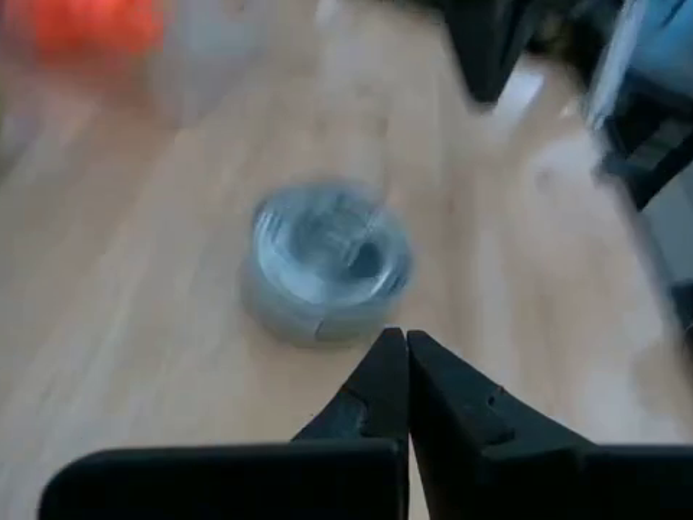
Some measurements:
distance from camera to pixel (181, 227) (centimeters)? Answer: 26.3 centimeters.
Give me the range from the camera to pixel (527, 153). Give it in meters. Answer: 0.432 meters.
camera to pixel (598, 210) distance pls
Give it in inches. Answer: 16.2 inches.
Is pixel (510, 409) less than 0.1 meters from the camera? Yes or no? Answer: Yes.
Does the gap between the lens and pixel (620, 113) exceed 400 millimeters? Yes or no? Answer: Yes.
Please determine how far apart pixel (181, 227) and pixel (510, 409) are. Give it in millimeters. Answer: 231 millimeters.
